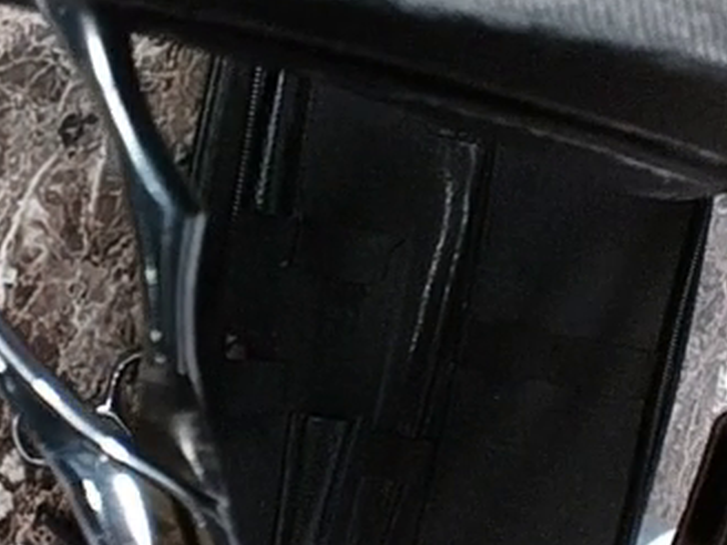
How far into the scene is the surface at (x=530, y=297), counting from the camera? Maybe 290 mm.
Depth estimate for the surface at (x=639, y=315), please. Looks like 288 mm.
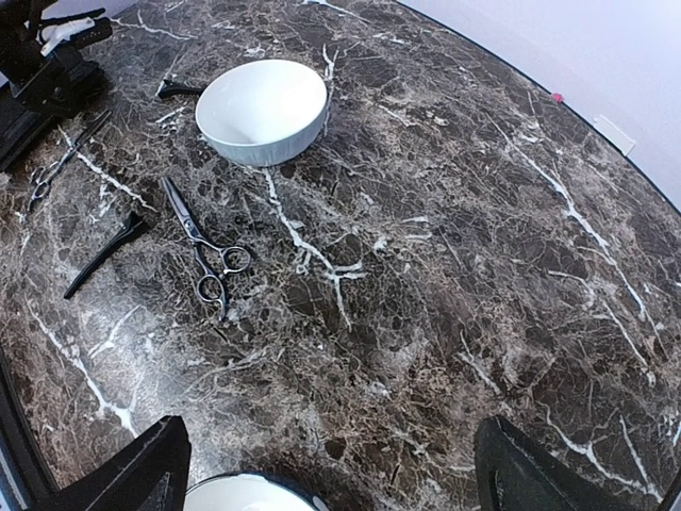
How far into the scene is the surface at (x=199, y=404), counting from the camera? Maybe 260 mm.
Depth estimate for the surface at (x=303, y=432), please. Looks like 250 mm.
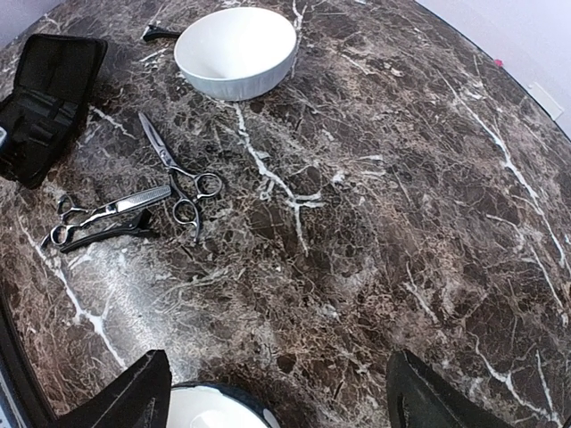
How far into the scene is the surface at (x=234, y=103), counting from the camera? Maybe 311 mm.
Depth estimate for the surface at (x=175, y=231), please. Looks like 268 mm.
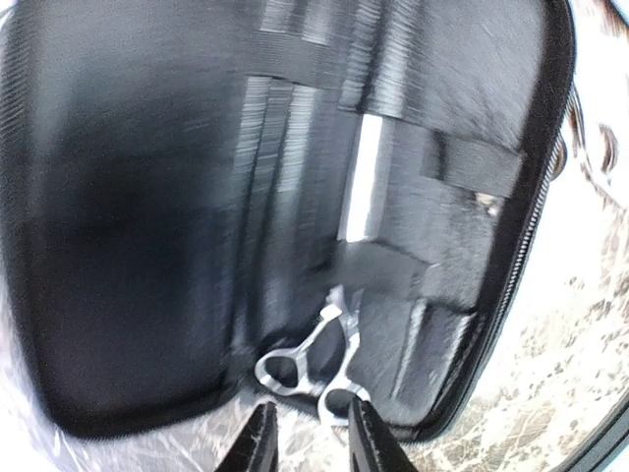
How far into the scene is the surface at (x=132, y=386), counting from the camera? Maybe 121 mm.
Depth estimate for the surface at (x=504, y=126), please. Looks like 105 mm.
